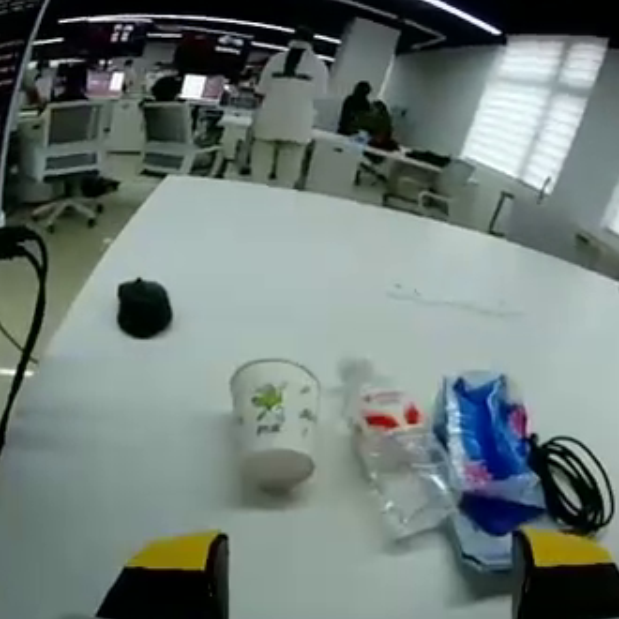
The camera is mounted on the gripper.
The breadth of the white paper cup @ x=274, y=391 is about 2in.
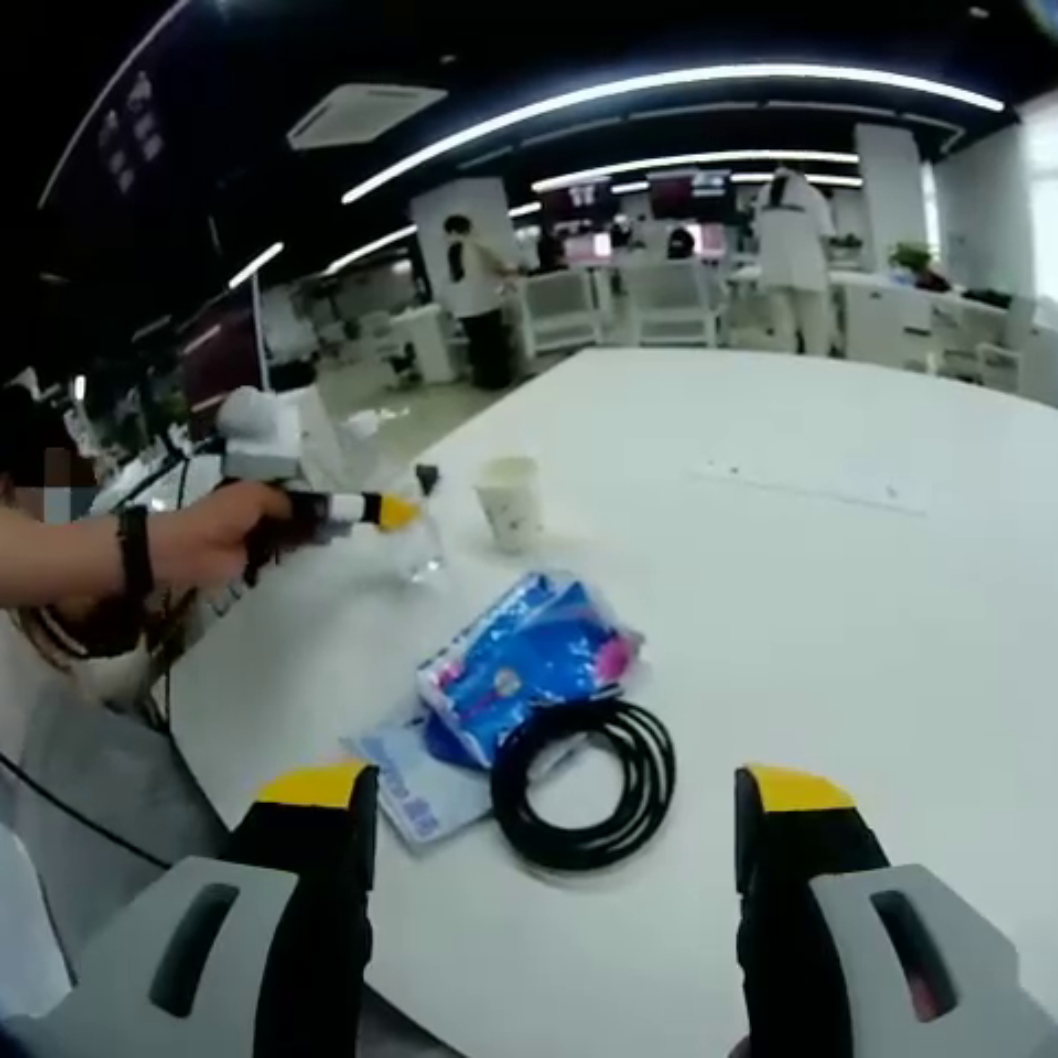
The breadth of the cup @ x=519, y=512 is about 2in.
